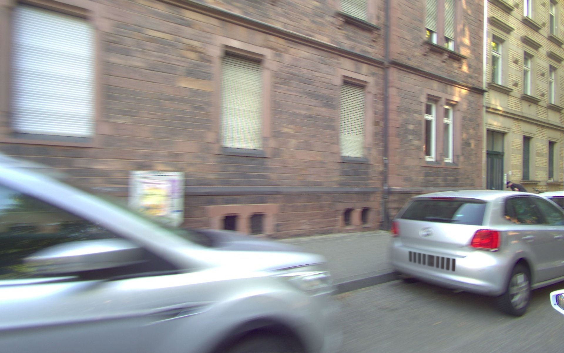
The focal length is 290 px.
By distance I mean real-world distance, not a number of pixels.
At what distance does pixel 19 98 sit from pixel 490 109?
14141mm

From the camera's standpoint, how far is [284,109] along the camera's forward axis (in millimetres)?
6737

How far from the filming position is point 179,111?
5.55m

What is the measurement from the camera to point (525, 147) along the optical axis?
13.6 m

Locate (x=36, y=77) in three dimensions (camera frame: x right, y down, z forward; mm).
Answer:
(-3952, -1549, 4618)

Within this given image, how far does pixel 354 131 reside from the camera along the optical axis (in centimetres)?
808

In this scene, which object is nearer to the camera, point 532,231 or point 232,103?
point 532,231

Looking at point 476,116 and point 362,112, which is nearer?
point 362,112

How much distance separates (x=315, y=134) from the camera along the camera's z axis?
7.23 m

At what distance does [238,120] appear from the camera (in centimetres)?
637

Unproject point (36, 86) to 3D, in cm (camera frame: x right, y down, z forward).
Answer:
(-396, -142, 462)

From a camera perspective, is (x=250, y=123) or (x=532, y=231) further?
(x=250, y=123)

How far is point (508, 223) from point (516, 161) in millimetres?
11824

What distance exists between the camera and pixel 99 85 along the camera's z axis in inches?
194

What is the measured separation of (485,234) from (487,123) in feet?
33.3

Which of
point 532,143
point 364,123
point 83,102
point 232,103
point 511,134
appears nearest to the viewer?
point 83,102

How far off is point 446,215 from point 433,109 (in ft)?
23.3

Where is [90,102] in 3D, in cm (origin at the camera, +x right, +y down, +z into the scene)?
(-323, -123, 483)

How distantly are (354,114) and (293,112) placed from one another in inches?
84.3

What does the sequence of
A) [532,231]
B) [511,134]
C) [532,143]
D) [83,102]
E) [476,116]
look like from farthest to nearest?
[532,143]
[511,134]
[476,116]
[83,102]
[532,231]

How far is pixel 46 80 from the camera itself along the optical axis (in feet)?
15.4

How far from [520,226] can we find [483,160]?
966 cm

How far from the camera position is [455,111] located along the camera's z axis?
10015 millimetres
